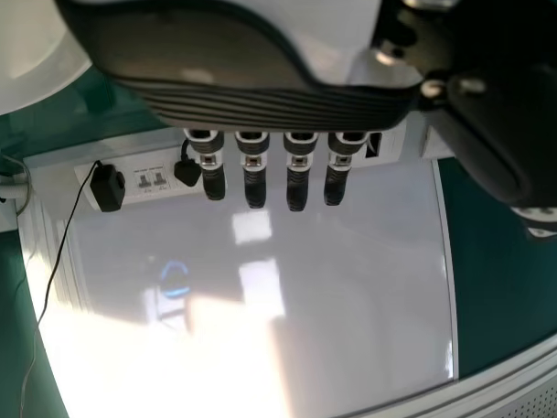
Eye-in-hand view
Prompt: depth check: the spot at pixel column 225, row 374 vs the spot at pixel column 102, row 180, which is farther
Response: The spot at pixel column 225, row 374

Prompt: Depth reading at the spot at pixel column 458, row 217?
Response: Approximately 58.4 centimetres

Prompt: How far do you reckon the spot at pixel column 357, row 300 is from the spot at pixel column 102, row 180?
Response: Approximately 41.4 centimetres

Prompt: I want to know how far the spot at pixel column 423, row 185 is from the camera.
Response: Approximately 57.0 centimetres

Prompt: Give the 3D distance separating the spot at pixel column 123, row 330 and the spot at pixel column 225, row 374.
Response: Approximately 17.4 centimetres

